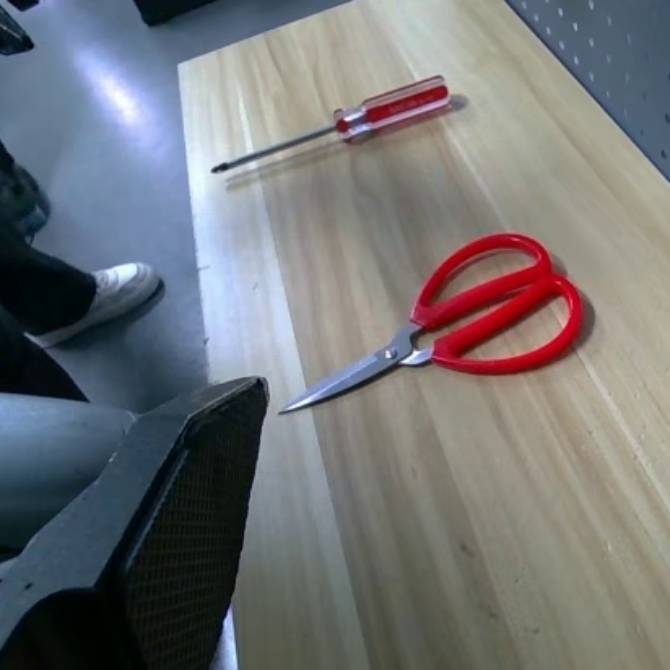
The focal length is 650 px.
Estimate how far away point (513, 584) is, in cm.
25.8
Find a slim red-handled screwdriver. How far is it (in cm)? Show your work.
Position in the image: (422, 98)
Edge pixels: (214, 173), (446, 88)
Apparent size = sqrt((446 - 214)**2 + (173 - 88)**2) = 247 px
Actual size ~ 18.1 cm
Distance = focal length * actual size / apparent size = 650 * 18.1 / 247 = 47.6 cm
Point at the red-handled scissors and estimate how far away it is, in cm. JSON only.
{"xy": [529, 287], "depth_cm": 34.2}
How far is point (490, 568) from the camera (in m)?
0.263
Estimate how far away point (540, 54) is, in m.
0.477
